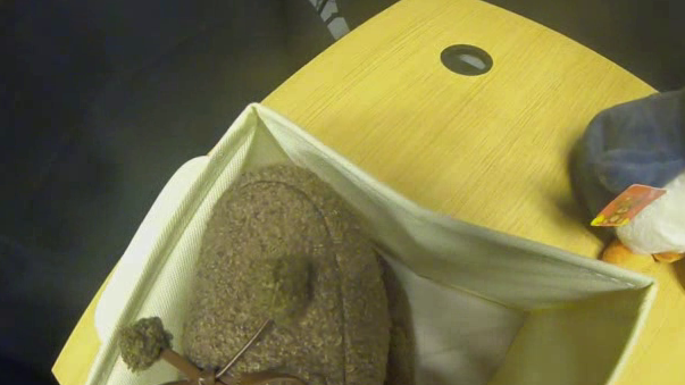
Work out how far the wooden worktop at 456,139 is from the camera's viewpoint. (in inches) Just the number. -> 13.5
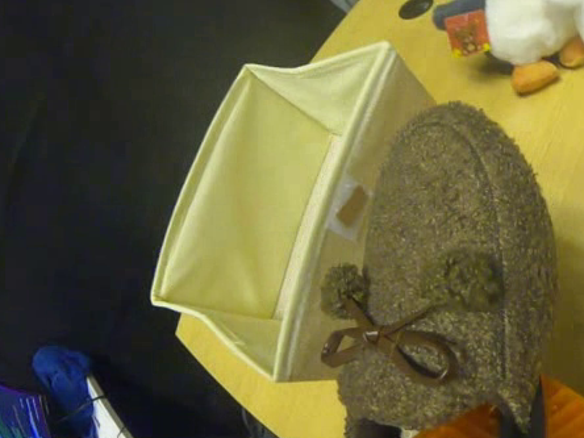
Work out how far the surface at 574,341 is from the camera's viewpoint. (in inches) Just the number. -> 10.6
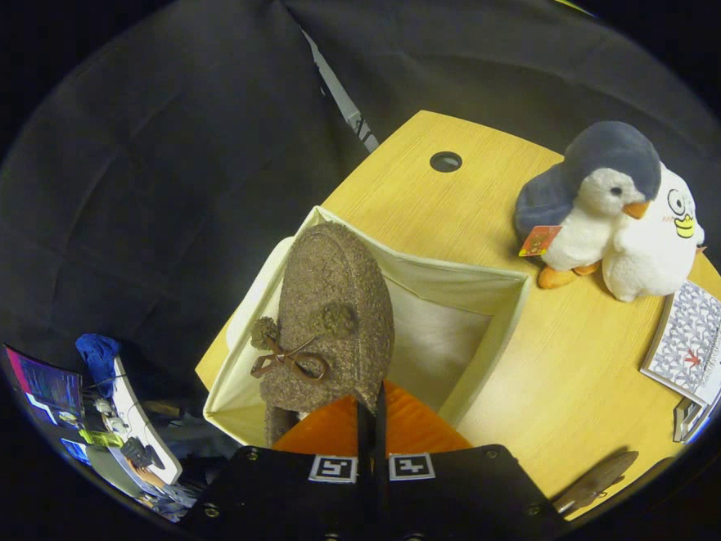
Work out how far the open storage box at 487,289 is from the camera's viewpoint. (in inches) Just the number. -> 7.6
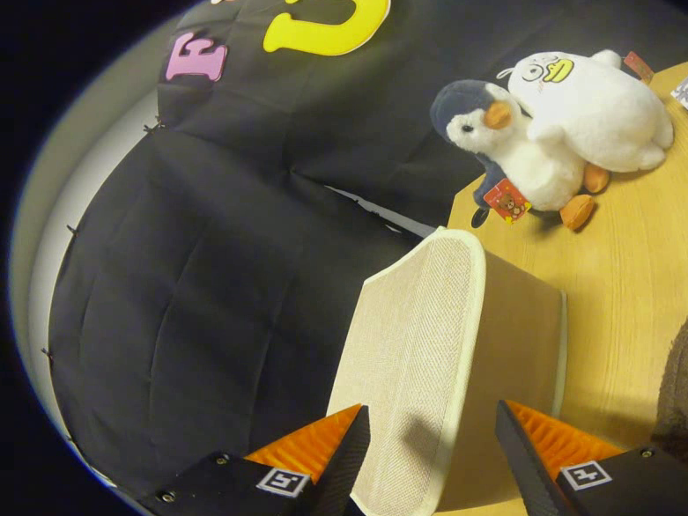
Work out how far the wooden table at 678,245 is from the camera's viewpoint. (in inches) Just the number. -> 4.5
